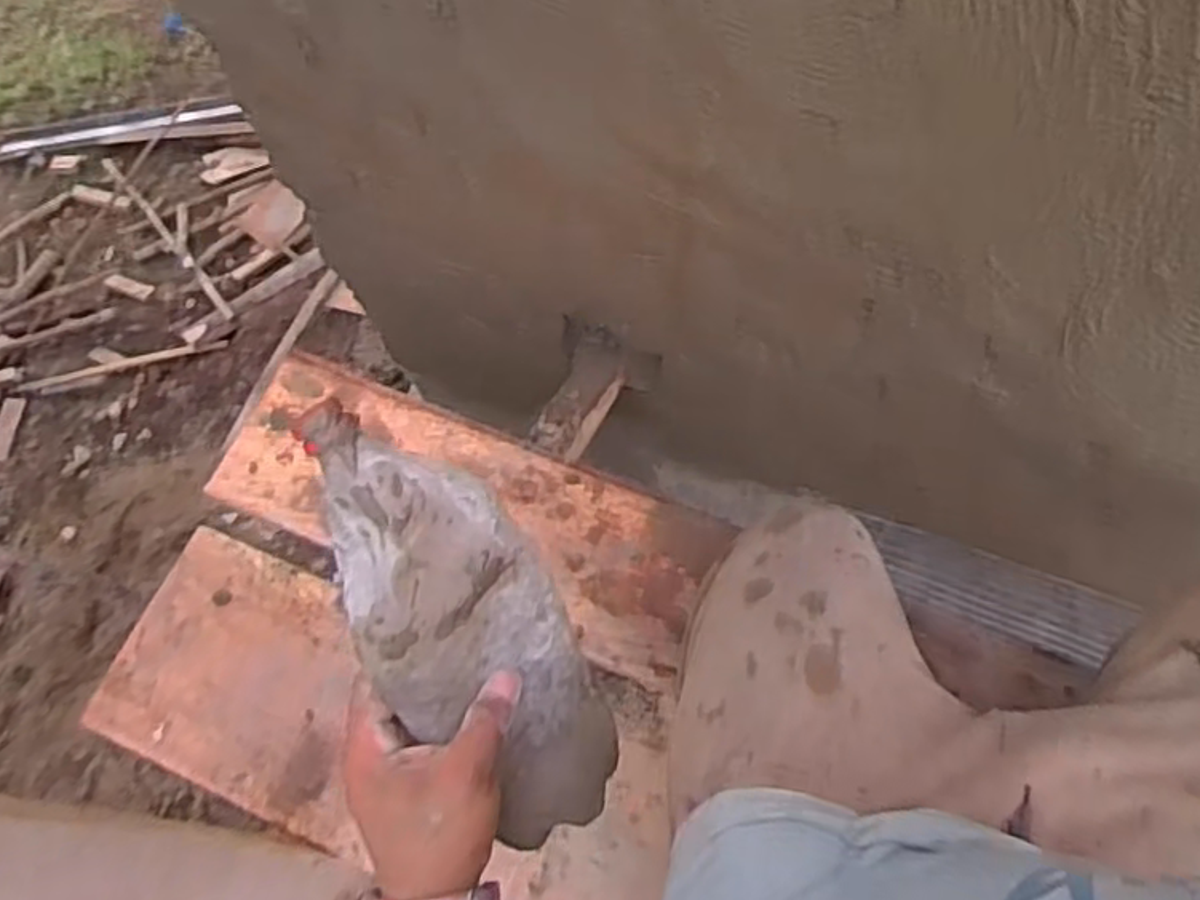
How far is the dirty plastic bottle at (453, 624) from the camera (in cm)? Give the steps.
Edges: (331, 396), (539, 849)
Actual size ≈ 27.3 cm
Size in the image = √((539 − 331)² + (849 − 396)²) = 498 px
Focal length ≈ 960 px
Distance = focal length × actual size / size in the image = 960 × 27.3 / 498 = 52.6 cm
